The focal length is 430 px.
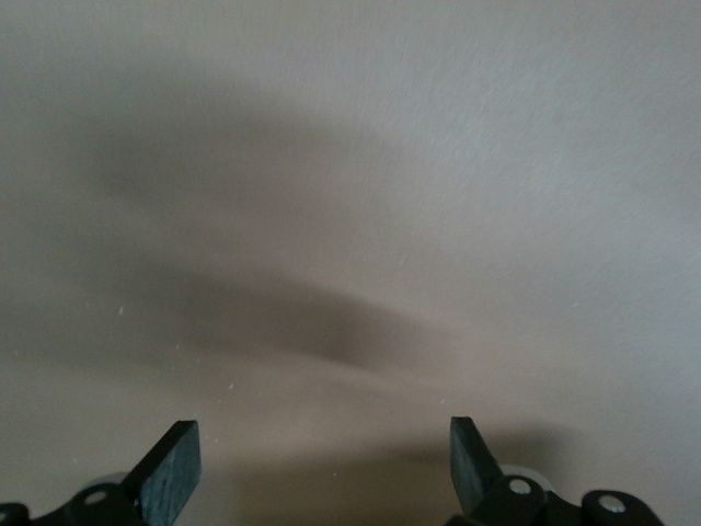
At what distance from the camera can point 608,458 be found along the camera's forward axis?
0.240 meters

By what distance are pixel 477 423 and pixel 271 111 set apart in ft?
0.612

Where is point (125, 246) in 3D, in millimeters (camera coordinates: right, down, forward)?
(-101, -10, 187)

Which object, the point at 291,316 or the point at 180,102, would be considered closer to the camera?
the point at 180,102

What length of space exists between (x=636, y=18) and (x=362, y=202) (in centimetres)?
12.7

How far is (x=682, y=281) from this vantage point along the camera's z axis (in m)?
0.202

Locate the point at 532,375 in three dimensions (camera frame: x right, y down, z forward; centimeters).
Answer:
(9.3, 5.6, 21.8)

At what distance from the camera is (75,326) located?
7.85 inches

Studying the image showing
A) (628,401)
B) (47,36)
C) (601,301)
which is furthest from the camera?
(628,401)

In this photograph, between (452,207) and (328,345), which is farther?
(328,345)

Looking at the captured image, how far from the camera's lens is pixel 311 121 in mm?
171

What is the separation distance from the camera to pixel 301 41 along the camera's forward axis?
161mm

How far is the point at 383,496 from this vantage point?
24.4 centimetres

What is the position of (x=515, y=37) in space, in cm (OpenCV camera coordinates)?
(6.2, -8.9, 16.2)

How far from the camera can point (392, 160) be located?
17.8 cm

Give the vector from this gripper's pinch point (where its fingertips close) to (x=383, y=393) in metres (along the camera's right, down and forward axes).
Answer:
(0.026, 0.003, 0.055)

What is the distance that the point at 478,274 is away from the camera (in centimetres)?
19.8

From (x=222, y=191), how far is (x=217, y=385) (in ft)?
0.324

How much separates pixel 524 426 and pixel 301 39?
21.8 cm

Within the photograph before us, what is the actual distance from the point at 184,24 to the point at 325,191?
81 millimetres

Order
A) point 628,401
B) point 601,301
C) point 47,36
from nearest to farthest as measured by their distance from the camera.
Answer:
point 47,36 → point 601,301 → point 628,401

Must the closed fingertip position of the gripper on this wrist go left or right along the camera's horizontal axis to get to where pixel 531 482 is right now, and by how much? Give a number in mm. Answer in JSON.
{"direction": "right", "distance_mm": 54}

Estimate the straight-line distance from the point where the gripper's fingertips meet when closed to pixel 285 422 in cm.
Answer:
6.7

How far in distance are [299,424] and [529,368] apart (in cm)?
12.3

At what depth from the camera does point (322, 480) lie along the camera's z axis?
0.238 metres

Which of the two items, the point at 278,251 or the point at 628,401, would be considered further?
the point at 628,401

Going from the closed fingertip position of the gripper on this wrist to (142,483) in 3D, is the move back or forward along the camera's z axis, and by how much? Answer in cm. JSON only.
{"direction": "back", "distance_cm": 5.0}
